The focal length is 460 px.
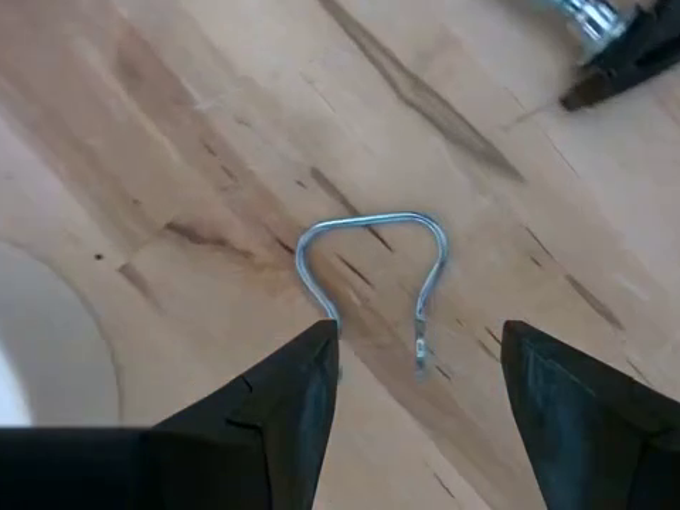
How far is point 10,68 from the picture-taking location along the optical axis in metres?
0.159

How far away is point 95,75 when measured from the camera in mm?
155

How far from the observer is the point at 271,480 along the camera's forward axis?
0.197 ft

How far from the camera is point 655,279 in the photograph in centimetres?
13.5

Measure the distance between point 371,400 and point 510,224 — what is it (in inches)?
2.88

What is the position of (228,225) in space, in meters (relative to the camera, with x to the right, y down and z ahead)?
(-0.036, -0.009, 0.154)

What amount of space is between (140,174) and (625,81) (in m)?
0.148

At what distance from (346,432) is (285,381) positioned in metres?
0.092

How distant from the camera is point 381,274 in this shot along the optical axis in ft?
0.485

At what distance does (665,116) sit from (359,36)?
0.096 m

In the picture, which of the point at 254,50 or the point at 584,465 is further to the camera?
the point at 254,50

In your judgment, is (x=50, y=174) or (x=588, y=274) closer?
(x=588, y=274)

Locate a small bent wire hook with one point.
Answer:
[374,220]

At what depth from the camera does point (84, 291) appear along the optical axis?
0.537 ft

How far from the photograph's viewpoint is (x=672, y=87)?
129 millimetres

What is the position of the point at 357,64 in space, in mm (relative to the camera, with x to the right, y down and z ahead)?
(6, -59, 142)

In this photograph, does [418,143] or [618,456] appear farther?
[418,143]

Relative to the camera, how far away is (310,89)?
145 mm
